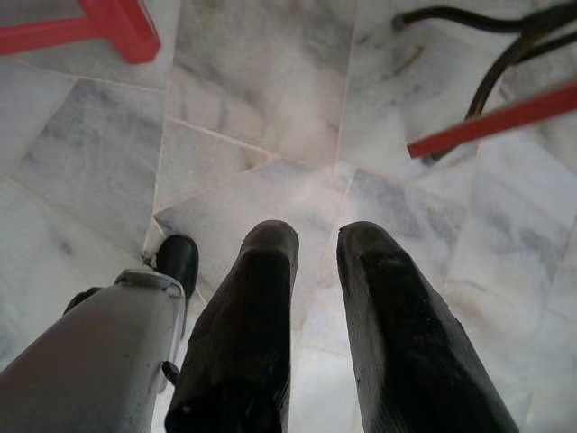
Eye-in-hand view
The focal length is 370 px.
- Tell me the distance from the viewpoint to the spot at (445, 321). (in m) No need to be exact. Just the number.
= 0.07
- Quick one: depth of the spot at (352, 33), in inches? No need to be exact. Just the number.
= 27
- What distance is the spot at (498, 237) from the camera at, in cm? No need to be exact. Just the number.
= 78
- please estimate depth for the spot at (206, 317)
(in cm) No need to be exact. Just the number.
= 7
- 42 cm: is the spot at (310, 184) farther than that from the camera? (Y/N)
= Y
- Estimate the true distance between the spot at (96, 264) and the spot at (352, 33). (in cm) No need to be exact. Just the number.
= 62
